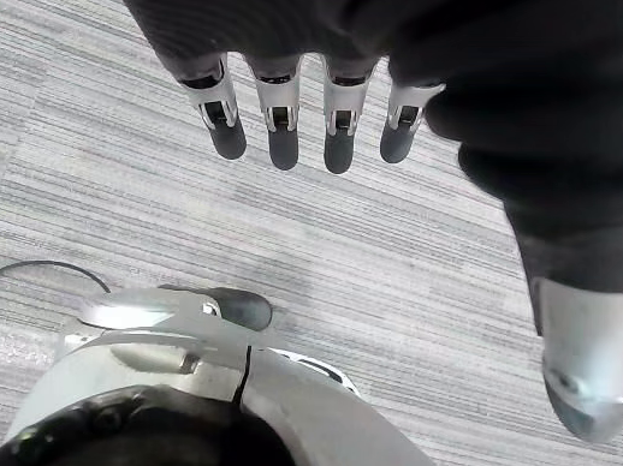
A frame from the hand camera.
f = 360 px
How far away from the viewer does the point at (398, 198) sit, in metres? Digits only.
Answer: 0.631
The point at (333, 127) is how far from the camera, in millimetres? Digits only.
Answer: 160
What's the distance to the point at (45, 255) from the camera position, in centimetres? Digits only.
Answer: 54.7
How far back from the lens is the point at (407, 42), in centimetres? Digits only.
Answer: 6.4
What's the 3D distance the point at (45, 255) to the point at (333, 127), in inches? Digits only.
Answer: 22.1
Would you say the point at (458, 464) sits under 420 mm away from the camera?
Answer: no
